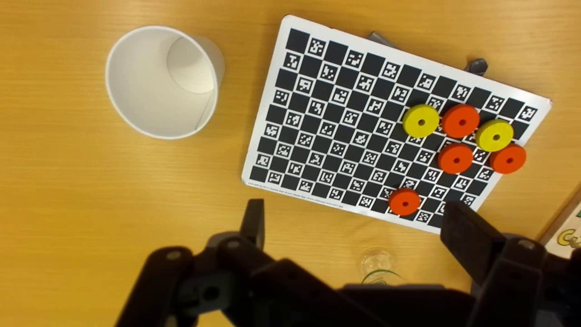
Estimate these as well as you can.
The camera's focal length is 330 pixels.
From the viewpoint of this photo, point <69, 235> is four hundred sixty-three millimetres away.
Looking through the camera, point <437, 161> is about three hundred eighty-four millimetres away.
From where the picture was taken, point <19, 265> is about four hundred eighty-nine millimetres away.
Behind point <203, 303>, at a greater camera distance, sits point <519, 39>, by two hundred thirty-two millimetres.
